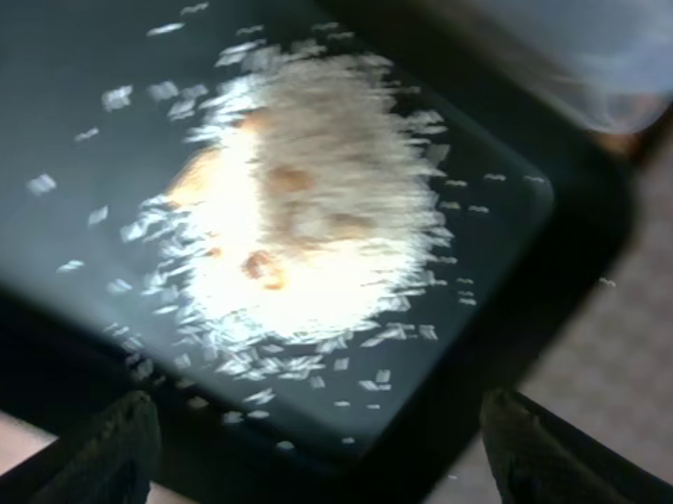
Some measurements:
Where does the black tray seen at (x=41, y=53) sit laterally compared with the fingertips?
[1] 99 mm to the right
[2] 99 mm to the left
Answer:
2
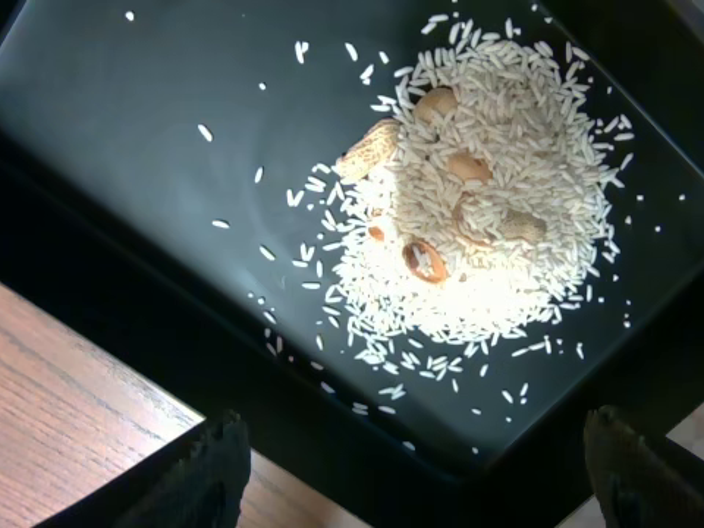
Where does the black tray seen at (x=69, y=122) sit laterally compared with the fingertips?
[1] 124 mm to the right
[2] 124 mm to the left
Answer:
2
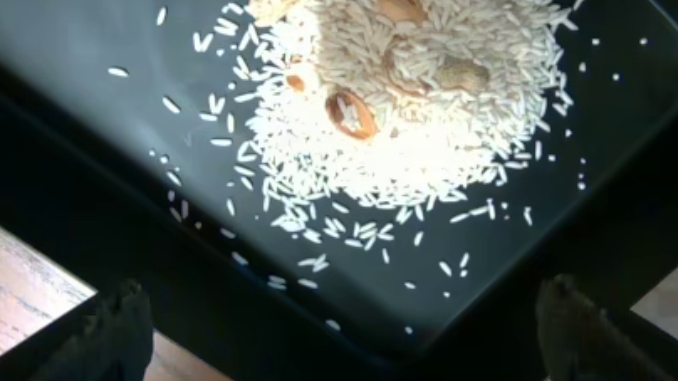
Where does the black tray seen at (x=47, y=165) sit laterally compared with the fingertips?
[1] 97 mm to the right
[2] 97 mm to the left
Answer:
2
